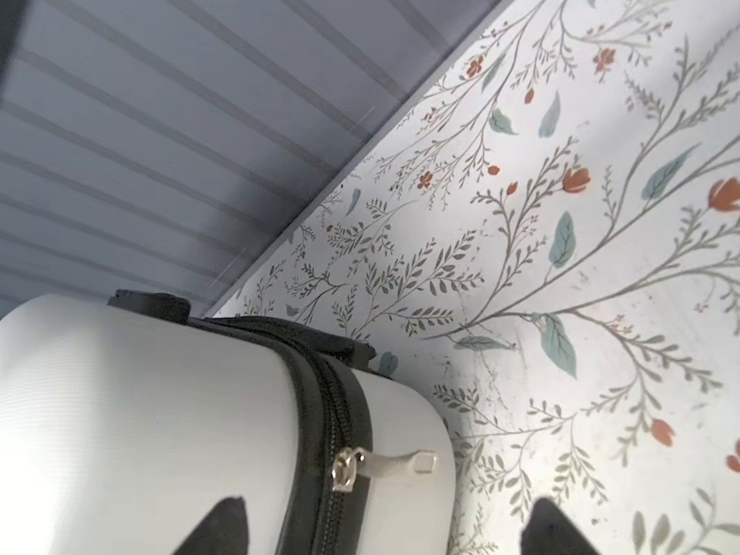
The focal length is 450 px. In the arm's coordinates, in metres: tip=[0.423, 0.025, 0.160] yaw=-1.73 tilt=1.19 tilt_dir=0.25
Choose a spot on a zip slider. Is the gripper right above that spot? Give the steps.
Zip slider: pixel (353, 462)
Where the gripper would land: (633, 539)
Error right in the picture ≈ -0.063 m
Error up in the picture ≈ 0.024 m
Picture right, in the arm's axes = (cos(yaw), sin(yaw)) = (cos(-1.73), sin(-1.73)) = (-0.159, -0.987)
Picture up, in the arm's axes = (-sin(yaw), cos(yaw)) = (0.987, -0.159)
Move = error right · picture right + error up · picture up = -0.063 · (-0.159, -0.987) + 0.024 · (0.987, -0.159) = (0.034, 0.058) m
Target = tip + move = (0.423, 0.025) + (0.034, 0.058) = (0.457, 0.083) m
Distance to move = √(0.034² + 0.058²) = 0.067 m
Lined up (within 0.02 m)? 0.067 ≥ 0.02, so no
